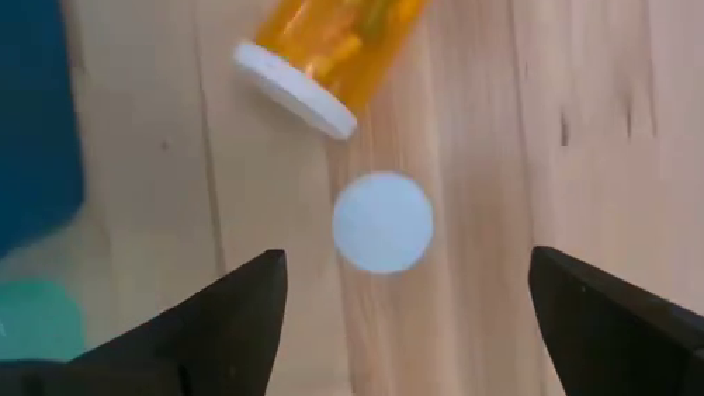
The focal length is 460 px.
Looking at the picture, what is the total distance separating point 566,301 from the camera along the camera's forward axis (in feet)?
0.284

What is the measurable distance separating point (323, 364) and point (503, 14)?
0.501ft

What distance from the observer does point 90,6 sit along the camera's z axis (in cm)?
16.9

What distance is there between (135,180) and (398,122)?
0.103 m

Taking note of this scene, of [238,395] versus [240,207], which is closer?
[238,395]

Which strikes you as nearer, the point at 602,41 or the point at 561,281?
the point at 561,281

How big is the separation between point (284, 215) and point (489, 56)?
0.328ft

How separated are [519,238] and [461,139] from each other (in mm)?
45

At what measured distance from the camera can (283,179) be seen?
17.5 centimetres

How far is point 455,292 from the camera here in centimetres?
17.8

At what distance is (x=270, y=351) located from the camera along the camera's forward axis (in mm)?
92

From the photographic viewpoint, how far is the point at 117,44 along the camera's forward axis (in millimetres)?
170

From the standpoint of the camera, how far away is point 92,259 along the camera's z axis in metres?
0.176

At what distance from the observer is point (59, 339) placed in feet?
0.584

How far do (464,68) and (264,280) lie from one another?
0.404ft

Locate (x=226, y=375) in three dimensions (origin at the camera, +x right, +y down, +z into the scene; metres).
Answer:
(-0.019, 0.028, 0.071)

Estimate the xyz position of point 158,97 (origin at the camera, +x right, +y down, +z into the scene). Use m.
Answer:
(-0.074, -0.038, 0.172)

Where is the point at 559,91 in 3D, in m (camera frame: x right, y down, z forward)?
(0.081, -0.041, 0.173)

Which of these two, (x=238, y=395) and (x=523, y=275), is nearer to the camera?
(x=238, y=395)

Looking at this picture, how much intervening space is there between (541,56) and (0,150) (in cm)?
18.3

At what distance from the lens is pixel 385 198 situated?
113 millimetres
